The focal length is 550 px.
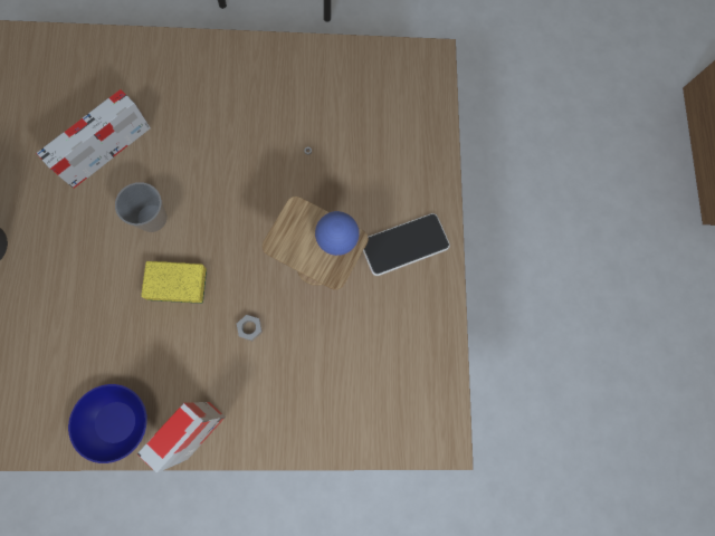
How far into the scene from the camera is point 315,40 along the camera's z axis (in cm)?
110.2

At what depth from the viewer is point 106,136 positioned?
96.2 cm

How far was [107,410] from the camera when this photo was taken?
3.003 ft

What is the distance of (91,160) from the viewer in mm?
978

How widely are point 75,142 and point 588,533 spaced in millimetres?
1708

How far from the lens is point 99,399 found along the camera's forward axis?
0.909 m

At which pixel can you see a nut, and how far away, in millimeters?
(244, 323), 951 millimeters

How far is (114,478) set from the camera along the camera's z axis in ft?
5.327

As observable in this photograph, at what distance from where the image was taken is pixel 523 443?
5.625ft

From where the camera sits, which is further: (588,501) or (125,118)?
(588,501)

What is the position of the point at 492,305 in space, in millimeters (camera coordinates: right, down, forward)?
(440, 122, 1810)

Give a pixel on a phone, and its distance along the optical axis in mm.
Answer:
[406,243], 1007 mm

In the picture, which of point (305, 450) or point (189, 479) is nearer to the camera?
point (305, 450)

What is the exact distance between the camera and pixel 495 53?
2029mm

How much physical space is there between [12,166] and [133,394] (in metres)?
0.482

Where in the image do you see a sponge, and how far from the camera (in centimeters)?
[174, 281], 94.1 centimeters

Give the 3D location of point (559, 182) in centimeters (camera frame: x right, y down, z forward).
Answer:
(70.0, -29.7, 192.5)

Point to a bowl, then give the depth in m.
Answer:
[107,423], 0.911 m

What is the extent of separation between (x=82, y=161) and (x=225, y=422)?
0.514 metres

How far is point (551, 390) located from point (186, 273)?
1275 millimetres

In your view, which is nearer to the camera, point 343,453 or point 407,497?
point 343,453
